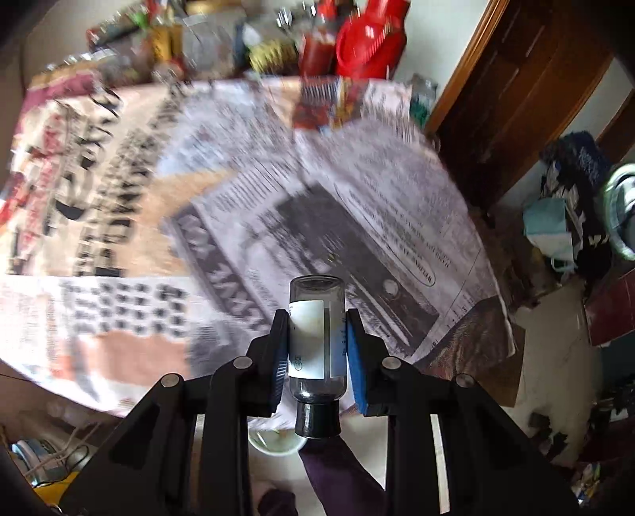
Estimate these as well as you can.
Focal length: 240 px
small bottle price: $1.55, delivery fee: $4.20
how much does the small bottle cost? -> the small bottle costs $1.55.
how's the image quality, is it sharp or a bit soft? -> a bit soft and grainy
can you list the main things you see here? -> there's a black gripper holding a small clear bottle with a black cap, a table with a printed cloth, assorted containers and red items at the back, a brown door, and part of someone's leg.
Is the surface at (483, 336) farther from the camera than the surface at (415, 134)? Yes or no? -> no
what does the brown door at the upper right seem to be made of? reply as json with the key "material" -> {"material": "wood"}
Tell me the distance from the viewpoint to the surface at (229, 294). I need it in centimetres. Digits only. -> 16.6
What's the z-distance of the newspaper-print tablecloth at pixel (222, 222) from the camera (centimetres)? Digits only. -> 19.0
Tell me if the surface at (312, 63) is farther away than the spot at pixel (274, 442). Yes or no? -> no
